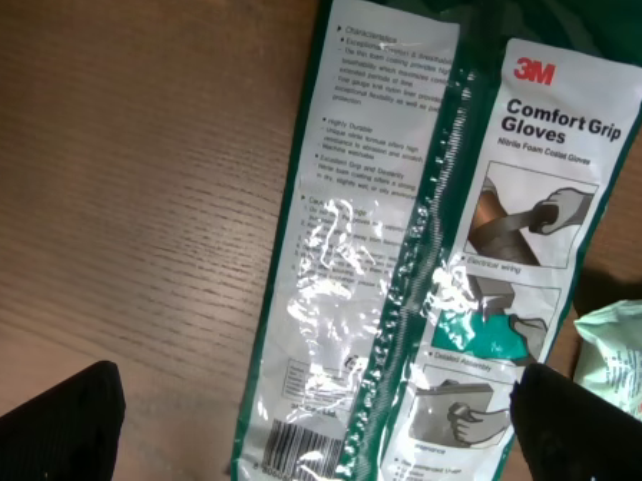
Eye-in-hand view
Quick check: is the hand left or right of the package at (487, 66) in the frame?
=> left
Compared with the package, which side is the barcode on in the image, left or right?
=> left
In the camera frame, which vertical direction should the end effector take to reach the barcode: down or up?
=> down
